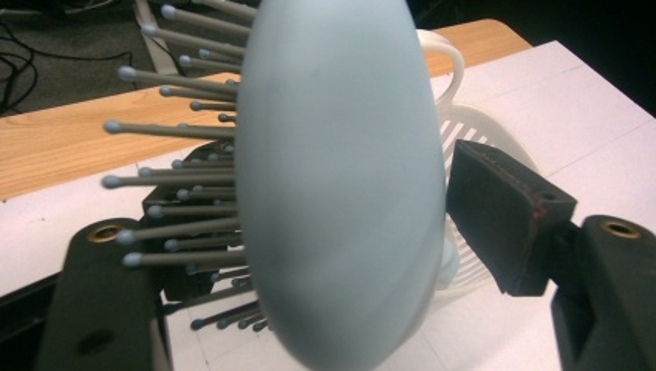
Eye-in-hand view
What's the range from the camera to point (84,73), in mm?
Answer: 1160 mm
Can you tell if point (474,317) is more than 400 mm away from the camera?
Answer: nope
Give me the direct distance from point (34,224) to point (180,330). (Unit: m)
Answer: 0.118 m
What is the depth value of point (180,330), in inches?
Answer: 7.5 in
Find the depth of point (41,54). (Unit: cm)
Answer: 116.9 cm
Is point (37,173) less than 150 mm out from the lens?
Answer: nope
